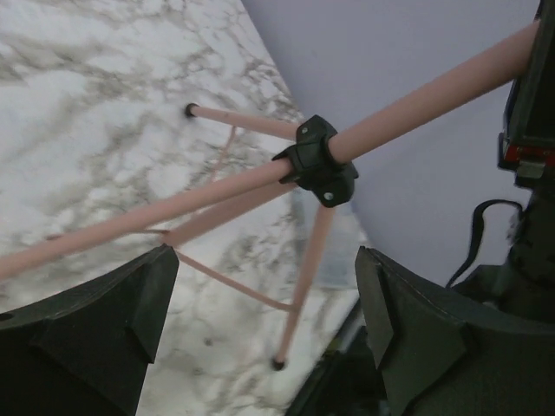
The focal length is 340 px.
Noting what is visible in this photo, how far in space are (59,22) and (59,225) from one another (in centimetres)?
25.0

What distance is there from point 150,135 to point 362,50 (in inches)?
17.59

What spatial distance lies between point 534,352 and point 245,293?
1.403 feet

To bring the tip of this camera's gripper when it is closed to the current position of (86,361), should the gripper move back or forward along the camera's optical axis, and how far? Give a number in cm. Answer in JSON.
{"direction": "back", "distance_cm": 6.7}

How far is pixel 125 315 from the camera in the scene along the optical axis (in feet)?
0.332

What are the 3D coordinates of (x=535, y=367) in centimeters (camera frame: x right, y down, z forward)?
(3.8, 2.3, 5.0)

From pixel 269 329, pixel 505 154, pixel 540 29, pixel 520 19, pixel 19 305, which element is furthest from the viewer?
pixel 520 19

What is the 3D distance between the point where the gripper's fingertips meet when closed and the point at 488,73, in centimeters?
13.4

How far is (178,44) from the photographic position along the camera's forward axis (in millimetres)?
525

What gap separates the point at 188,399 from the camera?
356mm

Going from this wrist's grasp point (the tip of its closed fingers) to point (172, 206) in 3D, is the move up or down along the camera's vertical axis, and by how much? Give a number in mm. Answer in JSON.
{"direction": "up", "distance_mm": 22}

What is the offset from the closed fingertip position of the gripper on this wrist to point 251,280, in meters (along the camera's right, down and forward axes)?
(-0.033, 0.076, 0.325)

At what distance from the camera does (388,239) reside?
0.767 meters

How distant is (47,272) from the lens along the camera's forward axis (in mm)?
304

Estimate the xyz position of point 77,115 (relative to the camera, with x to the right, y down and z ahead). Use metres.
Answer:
(-0.224, -0.107, 0.372)

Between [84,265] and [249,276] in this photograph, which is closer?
[84,265]

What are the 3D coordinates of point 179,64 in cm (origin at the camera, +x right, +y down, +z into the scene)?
(-15.4, -22.4, 51.2)

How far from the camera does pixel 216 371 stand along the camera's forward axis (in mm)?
390

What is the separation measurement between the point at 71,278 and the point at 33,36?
0.269 metres

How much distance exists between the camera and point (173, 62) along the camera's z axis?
50.6 cm

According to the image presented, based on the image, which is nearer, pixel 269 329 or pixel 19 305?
pixel 19 305

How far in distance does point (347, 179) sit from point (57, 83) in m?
0.342

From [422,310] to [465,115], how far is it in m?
0.628

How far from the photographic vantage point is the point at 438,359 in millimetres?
74

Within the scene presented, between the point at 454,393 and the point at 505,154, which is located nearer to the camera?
the point at 454,393

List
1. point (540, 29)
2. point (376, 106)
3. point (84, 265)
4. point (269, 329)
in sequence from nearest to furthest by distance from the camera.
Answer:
1. point (540, 29)
2. point (84, 265)
3. point (269, 329)
4. point (376, 106)

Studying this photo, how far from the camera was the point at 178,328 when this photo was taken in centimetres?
37.5
